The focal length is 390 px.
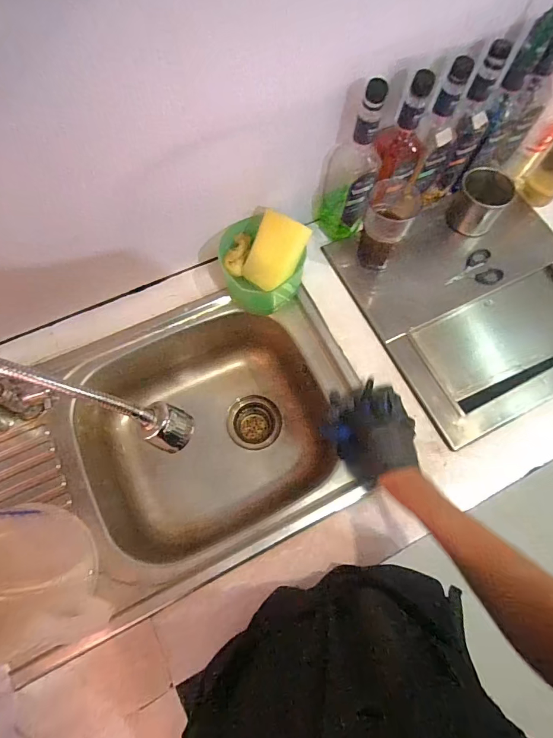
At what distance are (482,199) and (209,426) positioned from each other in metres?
0.70

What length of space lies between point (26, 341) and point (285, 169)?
0.56 m

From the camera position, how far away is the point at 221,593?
547 millimetres

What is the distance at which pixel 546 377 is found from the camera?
2.266 feet

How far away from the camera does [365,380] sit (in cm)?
65.9

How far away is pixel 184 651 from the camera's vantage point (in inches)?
20.61

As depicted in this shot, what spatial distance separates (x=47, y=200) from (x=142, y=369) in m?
0.30

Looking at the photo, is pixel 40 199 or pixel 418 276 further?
pixel 418 276

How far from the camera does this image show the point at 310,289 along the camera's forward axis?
0.73 m

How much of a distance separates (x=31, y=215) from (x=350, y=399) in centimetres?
56.1

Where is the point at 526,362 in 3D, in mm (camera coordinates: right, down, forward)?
(452, -12, 702)

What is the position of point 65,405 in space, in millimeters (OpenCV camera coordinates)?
(-338, 59, 623)

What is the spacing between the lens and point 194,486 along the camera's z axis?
0.77 metres

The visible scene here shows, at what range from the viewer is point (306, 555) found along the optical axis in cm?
57.1

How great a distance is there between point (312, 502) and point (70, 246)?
0.57 meters

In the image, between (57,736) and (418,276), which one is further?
(418,276)

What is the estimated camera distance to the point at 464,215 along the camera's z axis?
2.530 feet

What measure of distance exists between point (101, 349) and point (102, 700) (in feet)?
1.65

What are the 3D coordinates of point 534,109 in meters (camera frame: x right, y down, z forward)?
(0.470, -0.472, 0.708)

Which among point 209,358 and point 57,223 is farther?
point 209,358

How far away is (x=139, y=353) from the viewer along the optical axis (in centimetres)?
70.6
